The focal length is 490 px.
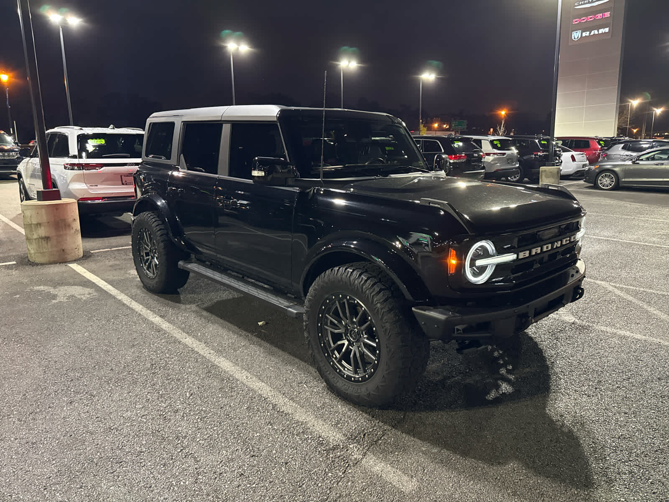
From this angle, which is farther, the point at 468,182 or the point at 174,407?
the point at 468,182

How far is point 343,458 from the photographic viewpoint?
279 cm

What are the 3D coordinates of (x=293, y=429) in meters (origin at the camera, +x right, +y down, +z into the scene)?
(-0.26, 1.11, 3.08)

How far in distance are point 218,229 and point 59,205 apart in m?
3.90

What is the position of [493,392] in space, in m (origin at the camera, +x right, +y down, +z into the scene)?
(1.14, 1.01, 3.52)

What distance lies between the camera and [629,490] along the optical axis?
8.23 ft

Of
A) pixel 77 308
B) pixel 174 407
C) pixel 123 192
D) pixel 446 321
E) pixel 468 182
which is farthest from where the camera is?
pixel 123 192

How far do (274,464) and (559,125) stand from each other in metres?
62.3

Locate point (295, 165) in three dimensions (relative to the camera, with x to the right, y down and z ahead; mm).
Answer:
(-299, -661, 3811)

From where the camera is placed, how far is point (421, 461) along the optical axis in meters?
2.77

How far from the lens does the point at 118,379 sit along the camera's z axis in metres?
3.72

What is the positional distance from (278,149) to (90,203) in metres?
6.25

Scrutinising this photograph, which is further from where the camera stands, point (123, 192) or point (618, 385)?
point (123, 192)

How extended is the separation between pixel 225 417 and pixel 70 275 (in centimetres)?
453

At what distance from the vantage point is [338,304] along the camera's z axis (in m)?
3.36

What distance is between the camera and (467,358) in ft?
13.3

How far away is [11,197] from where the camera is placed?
15.0 meters

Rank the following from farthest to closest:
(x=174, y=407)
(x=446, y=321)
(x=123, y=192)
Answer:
(x=123, y=192) → (x=174, y=407) → (x=446, y=321)

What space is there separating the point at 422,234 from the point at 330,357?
45.5 inches

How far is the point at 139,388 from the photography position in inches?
141

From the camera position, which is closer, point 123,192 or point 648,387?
point 648,387

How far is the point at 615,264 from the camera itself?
275 inches

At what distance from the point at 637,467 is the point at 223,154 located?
382 cm
